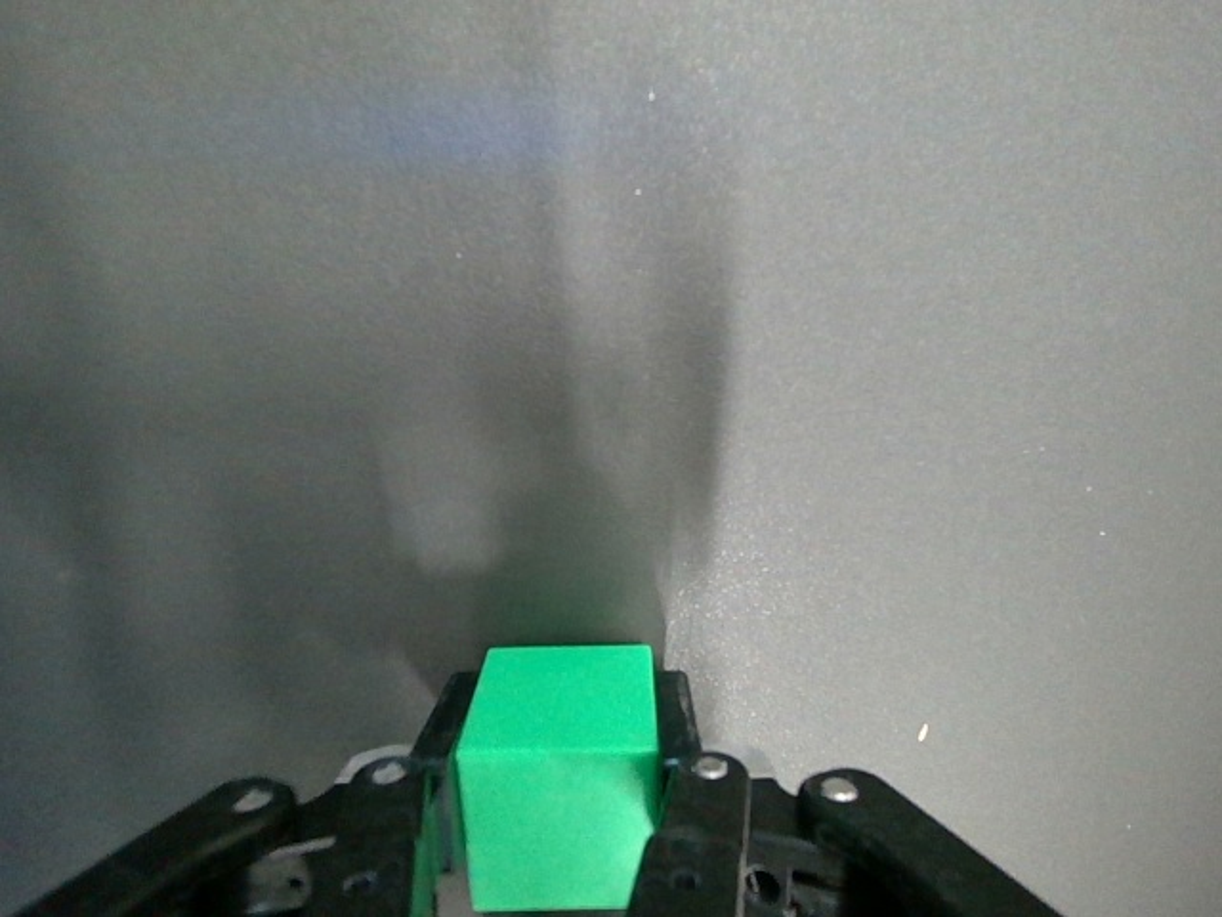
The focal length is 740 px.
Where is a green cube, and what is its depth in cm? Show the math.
Location: (558, 746)
Edge pixels: (459, 780), (659, 776)
Apparent size = √((659 − 459)² + (780 − 776)²) = 200 px
True size ≈ 3.3 cm
Distance from the camera = focal length × true size / apparent size = 740 × 3.3 / 200 = 12.2 cm
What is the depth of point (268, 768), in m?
0.165
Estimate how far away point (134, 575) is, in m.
0.148
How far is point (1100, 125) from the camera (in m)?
0.138
